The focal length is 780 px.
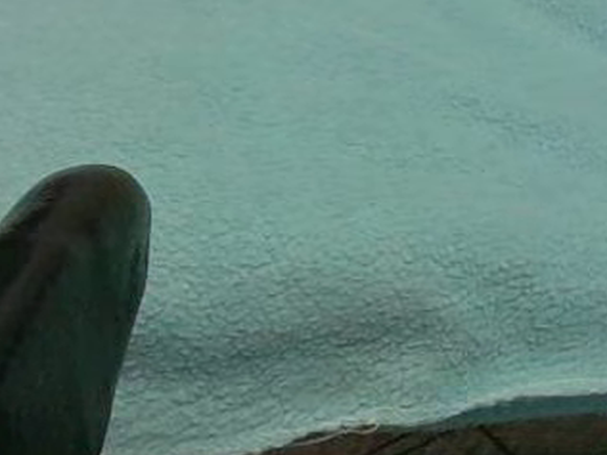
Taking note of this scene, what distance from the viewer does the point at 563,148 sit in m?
0.23

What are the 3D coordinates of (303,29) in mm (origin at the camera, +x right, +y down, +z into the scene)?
(0, -64, 249)

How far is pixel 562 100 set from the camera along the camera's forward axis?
0.25m

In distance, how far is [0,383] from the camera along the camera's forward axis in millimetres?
63

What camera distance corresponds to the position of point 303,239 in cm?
19.3

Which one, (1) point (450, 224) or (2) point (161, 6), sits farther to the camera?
(2) point (161, 6)

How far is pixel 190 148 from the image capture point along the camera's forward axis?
20.5 centimetres

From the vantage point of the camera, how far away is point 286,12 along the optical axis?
0.25 meters

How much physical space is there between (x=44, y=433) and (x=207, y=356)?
110 millimetres

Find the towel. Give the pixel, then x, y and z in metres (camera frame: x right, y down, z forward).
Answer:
(364, 96), at (0.019, -0.039, 0.233)

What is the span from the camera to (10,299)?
0.07 m

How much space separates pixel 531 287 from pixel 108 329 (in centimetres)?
13.6

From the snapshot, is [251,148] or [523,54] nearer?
[251,148]

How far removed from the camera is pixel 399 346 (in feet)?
0.61

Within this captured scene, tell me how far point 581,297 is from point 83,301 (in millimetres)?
154

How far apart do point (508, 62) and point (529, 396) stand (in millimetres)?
117

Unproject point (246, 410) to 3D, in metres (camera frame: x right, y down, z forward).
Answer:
(-0.013, 0.042, 0.184)

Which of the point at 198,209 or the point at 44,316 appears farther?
the point at 198,209
